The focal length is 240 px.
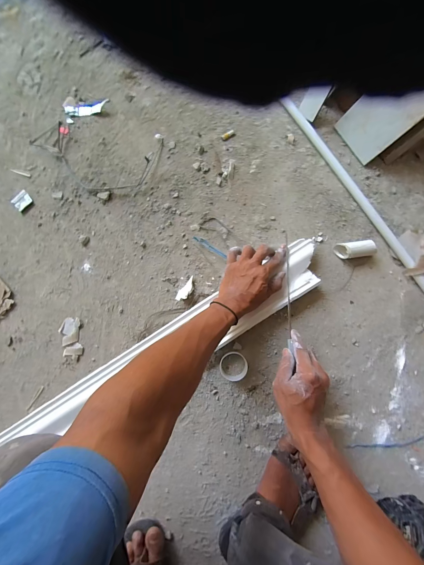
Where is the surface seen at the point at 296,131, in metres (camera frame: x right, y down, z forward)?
(0.188, -0.338, 0.543)

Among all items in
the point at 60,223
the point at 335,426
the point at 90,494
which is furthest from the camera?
the point at 60,223

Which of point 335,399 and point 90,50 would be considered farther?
point 90,50

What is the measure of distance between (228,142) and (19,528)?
635mm

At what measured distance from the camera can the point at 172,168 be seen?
0.56 meters

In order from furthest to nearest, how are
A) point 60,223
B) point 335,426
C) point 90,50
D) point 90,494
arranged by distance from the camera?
point 90,50
point 60,223
point 335,426
point 90,494

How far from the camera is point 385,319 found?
0.50m

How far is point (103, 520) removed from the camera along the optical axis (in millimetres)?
162

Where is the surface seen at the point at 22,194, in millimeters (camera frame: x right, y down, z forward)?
(-439, -204, 564)

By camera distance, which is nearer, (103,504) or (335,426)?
(103,504)

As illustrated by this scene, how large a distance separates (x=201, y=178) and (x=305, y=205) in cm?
23.7

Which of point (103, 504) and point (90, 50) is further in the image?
point (90, 50)

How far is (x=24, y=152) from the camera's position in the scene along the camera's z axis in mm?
583

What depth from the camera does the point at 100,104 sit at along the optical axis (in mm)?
579

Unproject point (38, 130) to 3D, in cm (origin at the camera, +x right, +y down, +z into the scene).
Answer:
(-41.6, -36.6, 58.3)

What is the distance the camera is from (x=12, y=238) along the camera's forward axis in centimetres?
56.4

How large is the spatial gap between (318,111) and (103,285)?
597 mm

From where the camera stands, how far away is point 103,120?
57.9cm

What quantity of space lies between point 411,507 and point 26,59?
4.186 feet

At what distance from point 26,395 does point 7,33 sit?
35.21 inches

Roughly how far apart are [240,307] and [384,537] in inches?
12.80

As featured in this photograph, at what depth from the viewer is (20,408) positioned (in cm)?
52.3

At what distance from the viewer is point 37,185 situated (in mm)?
572
